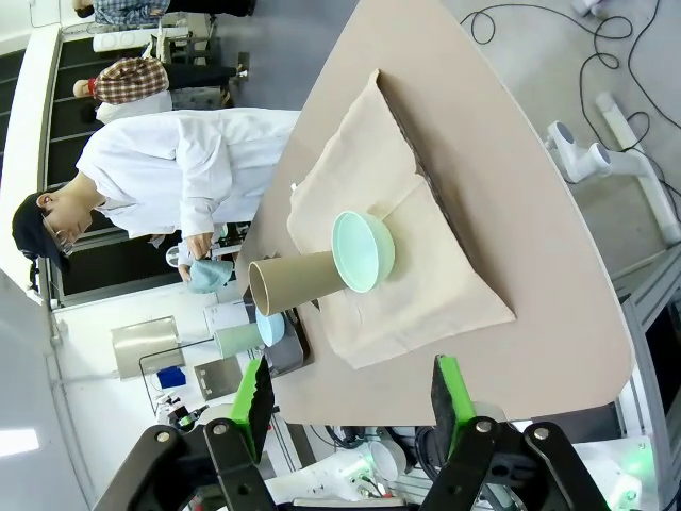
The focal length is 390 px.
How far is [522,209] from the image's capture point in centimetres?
35.3

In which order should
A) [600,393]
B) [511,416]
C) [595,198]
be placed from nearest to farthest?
[600,393] → [511,416] → [595,198]

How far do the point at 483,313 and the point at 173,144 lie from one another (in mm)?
821

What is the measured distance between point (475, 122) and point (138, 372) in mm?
4718

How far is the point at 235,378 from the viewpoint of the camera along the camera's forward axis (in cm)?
456.2

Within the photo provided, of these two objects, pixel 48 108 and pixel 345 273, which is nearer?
pixel 345 273

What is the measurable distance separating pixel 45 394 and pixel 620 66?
4907 millimetres

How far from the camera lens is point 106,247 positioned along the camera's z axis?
441.6 centimetres

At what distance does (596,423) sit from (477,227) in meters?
0.352

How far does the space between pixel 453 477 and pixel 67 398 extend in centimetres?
503.5

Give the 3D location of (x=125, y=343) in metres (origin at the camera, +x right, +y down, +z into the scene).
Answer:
(-2.626, 0.983, 4.103)

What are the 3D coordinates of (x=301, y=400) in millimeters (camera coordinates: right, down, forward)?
(-114, 393, 1043)

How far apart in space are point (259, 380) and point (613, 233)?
1.288 metres

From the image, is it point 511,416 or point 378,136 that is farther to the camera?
point 378,136

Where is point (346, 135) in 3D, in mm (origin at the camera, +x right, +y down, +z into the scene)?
(7, -188, 556)

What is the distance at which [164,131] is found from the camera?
85.9 cm

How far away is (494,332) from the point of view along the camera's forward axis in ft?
1.366

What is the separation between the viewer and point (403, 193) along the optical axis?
0.488 metres

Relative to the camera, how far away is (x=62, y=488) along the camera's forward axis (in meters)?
2.462

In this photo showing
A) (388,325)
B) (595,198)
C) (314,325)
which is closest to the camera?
(388,325)

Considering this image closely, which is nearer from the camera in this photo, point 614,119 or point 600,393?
point 600,393

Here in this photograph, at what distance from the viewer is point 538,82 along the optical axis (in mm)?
1110

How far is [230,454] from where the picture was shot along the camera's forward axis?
91 mm
